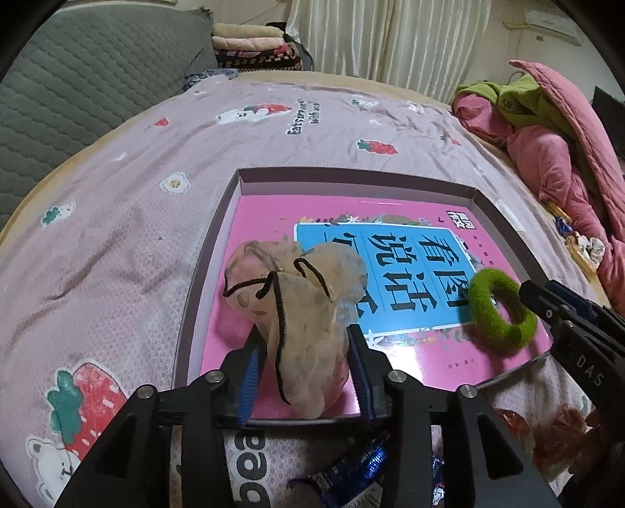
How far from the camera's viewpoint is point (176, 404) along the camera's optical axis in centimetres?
6.2

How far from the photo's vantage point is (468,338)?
5.64 inches

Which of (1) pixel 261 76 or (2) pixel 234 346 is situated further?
(1) pixel 261 76

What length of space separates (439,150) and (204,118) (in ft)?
1.597

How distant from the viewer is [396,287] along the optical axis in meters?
0.172

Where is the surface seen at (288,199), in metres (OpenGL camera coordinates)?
(-0.020, 0.070, -0.241)

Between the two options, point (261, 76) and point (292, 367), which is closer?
point (292, 367)

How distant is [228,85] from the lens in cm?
62.5

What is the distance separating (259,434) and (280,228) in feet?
0.539

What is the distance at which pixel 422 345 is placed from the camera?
0.141 meters

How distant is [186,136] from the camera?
327mm

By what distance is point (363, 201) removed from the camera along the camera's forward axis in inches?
9.75

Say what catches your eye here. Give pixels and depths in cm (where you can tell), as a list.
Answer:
- shallow dark-rimmed box (211, 242): 16.4 cm
- black drawstring (281, 326): 9.8 cm
- grey quilted headboard (78, 86)

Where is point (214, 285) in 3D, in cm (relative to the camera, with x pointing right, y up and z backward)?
(-6.6, -1.2, -16.0)

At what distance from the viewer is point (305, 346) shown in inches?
3.78

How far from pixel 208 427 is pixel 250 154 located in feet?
1.071

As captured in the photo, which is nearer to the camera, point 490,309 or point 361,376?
point 361,376

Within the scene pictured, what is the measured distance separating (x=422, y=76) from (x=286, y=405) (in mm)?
3009
